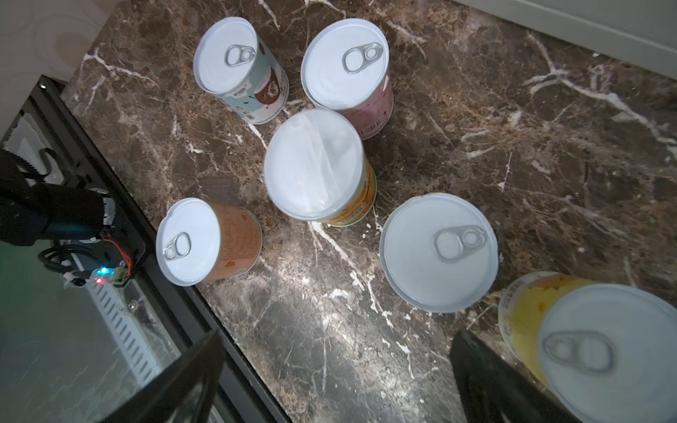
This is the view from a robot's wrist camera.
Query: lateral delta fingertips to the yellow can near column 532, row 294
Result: Right 5.4 in.
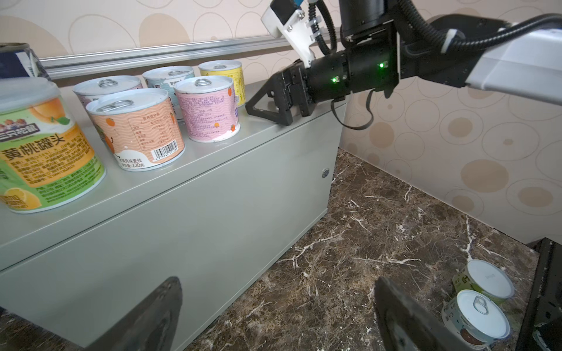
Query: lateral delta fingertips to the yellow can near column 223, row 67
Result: Left 3.4 in.
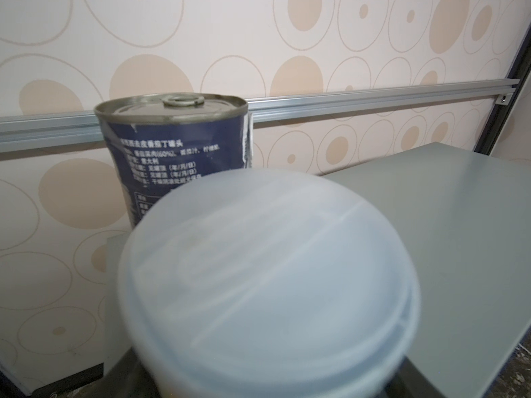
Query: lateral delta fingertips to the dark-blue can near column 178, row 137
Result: Left 1.3 in.
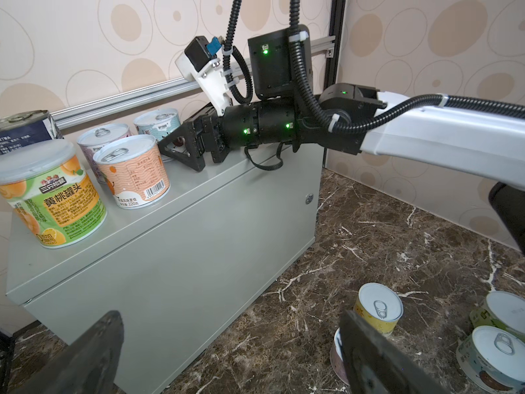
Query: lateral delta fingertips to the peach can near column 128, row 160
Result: Left 4.4 in.
